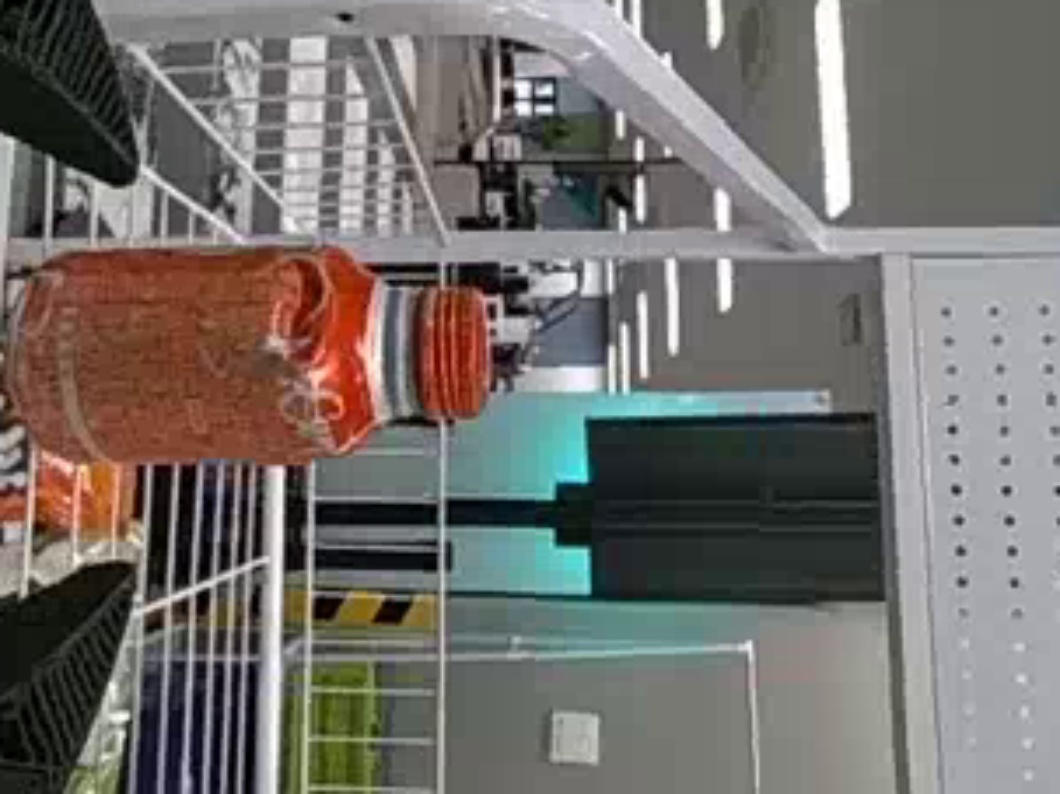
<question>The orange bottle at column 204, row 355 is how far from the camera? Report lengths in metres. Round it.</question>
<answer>0.20 metres</answer>
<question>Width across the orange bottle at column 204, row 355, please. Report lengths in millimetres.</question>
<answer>58 millimetres</answer>
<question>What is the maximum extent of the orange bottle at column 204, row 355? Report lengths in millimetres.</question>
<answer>129 millimetres</answer>
